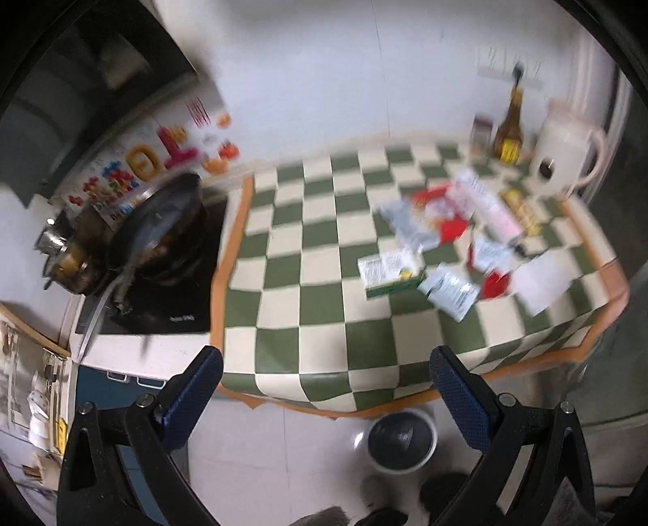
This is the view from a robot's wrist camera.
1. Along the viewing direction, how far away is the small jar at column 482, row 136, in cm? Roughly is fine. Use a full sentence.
The depth of the small jar at column 482, row 136 is 50 cm.
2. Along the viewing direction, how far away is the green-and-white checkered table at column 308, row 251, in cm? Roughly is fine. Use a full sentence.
In this image, the depth of the green-and-white checkered table at column 308, row 251 is roughly 46 cm.
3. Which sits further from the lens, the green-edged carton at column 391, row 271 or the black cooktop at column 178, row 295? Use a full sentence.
When the black cooktop at column 178, row 295 and the green-edged carton at column 391, row 271 are compared by camera distance, the farther is the black cooktop.
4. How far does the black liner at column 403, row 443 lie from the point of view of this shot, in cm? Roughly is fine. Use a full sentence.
Along the camera's viewing axis, the black liner at column 403, row 443 is 77 cm out.
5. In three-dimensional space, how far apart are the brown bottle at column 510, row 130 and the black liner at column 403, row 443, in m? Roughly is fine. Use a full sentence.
A straight line from the brown bottle at column 510, row 130 to the black liner at column 403, row 443 would be 1.10 m long.
